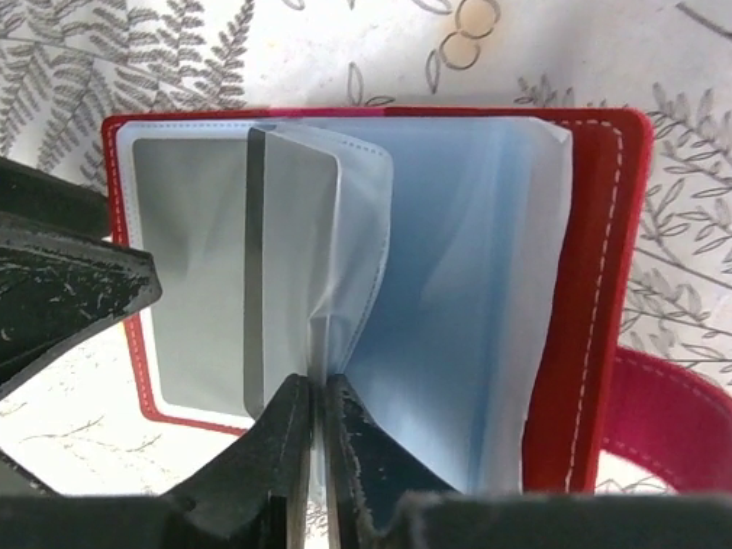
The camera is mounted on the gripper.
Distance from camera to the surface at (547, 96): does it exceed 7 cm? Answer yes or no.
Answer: Yes.
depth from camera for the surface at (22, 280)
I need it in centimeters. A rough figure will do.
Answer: Maybe 15 cm.
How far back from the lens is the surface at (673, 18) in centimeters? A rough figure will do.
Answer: Depth: 13 cm.
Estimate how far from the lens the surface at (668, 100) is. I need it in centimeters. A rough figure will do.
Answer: Somewhere near 14 cm.
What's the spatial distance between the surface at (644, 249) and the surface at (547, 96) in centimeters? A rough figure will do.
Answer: Around 4 cm.
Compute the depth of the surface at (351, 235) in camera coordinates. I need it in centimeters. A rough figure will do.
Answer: Approximately 14 cm.
